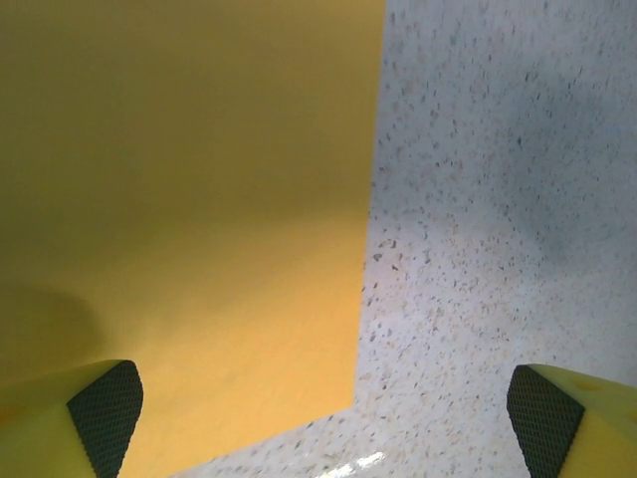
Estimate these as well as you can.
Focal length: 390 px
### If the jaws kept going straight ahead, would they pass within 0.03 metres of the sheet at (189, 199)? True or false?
False.

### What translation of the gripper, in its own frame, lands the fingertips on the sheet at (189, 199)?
Left: 0.038 metres; up: 0.033 metres; forward: 0.033 metres.

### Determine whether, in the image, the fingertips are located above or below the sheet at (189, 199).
Below.

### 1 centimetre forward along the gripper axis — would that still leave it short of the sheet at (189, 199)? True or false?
True.

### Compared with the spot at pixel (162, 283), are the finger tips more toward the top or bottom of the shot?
Bottom.

